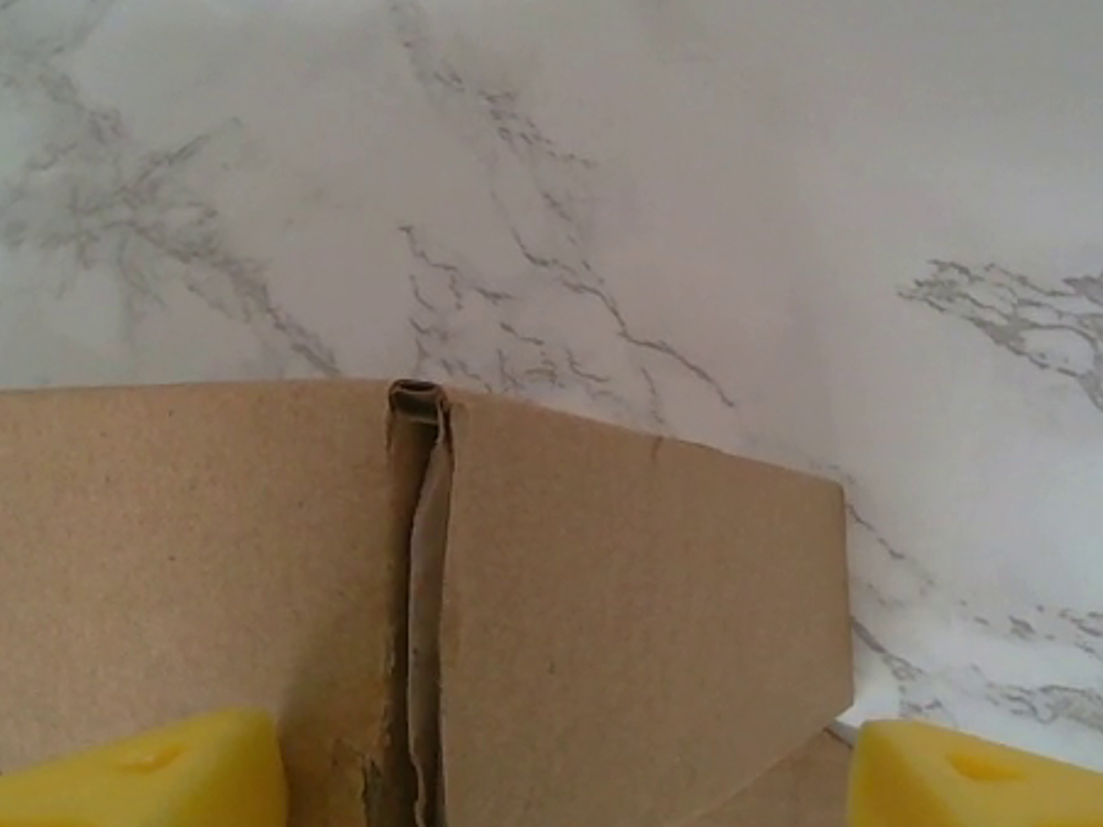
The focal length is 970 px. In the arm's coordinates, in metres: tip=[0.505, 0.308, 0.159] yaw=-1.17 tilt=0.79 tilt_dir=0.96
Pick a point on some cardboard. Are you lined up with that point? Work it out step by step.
Cardboard: at (529, 634)
Spot straight below the gripper: (761, 705)
Offset right in the picture ~ -0.006 m
Offset up in the picture ~ 0.012 m
Picture right, in the arm's axes = (cos(yaw), sin(yaw)) = (cos(-1.17), sin(-1.17)) = (0.390, -0.921)
Picture up, in the arm's axes = (-sin(yaw), cos(yaw)) = (0.921, 0.390)
Move = offset right * picture right + offset up * picture up = -0.006 * (0.390, -0.921) + 0.012 * (0.921, 0.390) = (0.009, 0.010) m
New position = tip + move = (0.505, 0.308) + (0.009, 0.010) = (0.514, 0.318) m
Length of the move = sqrt(0.009**2 + 0.010**2) = 0.013 m
Lined up (within 0.02 m)? 0.013 < 0.02, so yes
